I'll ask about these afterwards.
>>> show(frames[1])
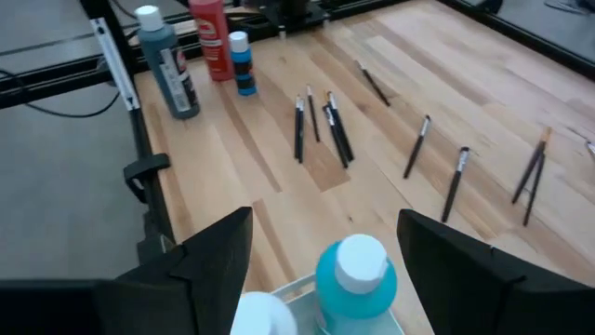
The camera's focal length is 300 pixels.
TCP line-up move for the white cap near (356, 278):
right by 0.019 meters, down by 0.051 meters
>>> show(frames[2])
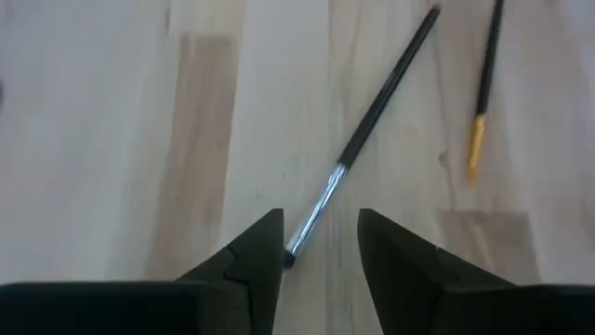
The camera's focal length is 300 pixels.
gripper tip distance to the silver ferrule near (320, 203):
0.020 meters
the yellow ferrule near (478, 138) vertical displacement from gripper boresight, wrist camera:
up by 0.022 meters
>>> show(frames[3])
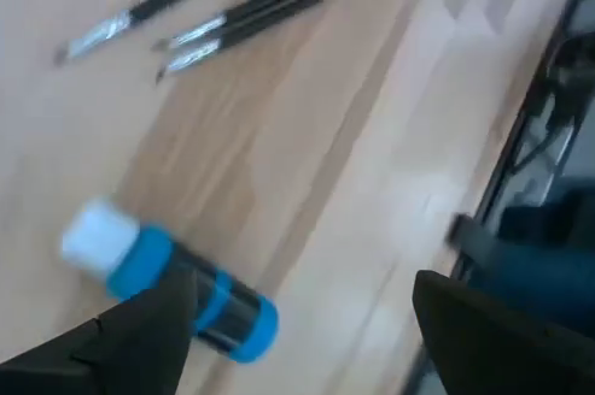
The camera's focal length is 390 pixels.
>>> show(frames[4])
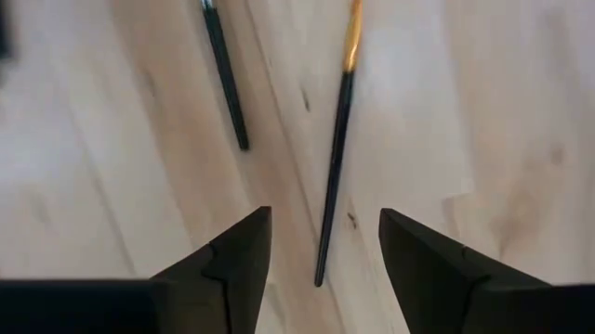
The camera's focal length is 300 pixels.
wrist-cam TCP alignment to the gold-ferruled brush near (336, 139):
right by 0.012 meters, up by 0.010 meters
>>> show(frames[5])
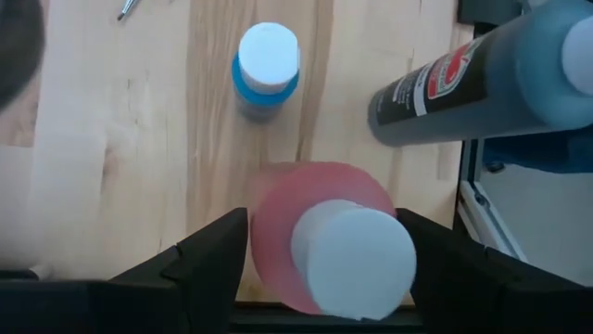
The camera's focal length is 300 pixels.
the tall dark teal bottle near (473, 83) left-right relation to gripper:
right
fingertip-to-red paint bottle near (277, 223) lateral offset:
left by 0.016 meters
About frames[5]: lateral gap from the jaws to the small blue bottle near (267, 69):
left by 0.023 meters
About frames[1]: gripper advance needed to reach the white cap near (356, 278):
0.030 meters
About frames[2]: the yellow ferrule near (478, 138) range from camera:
0.140 meters
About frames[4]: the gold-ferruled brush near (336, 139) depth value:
0.173 meters
